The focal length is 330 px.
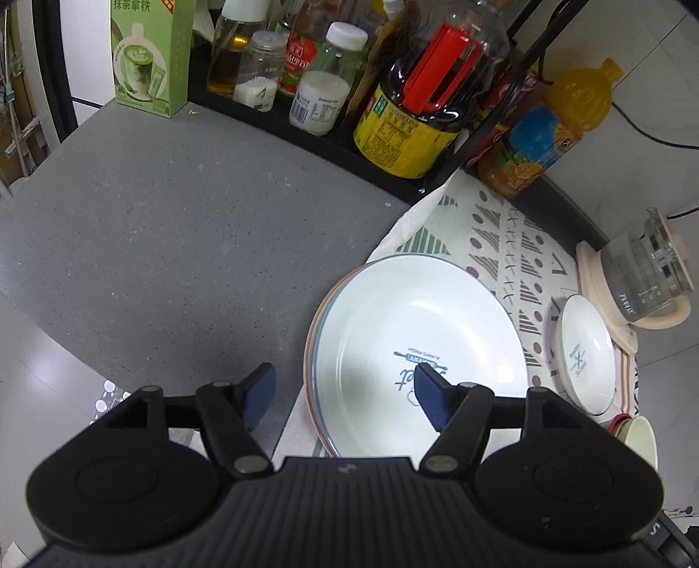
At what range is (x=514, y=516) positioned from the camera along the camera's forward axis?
0.041 metres

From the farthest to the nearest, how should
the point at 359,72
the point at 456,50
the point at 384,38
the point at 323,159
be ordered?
the point at 323,159 → the point at 359,72 → the point at 384,38 → the point at 456,50

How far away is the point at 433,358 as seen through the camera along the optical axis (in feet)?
0.893

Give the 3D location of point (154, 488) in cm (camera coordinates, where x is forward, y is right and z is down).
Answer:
(4.5, -3.7, 3.8)

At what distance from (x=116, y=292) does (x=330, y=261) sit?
0.613 feet

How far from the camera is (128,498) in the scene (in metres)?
0.041

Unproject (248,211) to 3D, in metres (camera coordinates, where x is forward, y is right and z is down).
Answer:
(0.280, -0.088, -0.071)

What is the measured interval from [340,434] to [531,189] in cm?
47.2

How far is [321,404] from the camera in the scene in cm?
20.8

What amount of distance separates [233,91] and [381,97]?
6.70 inches

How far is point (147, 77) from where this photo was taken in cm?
23.8

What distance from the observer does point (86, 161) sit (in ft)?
0.769

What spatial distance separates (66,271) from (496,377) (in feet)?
1.288

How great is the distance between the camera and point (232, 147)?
0.302 metres

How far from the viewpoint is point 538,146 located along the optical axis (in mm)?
340

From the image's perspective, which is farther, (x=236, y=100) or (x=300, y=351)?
(x=236, y=100)

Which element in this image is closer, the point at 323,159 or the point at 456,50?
the point at 456,50
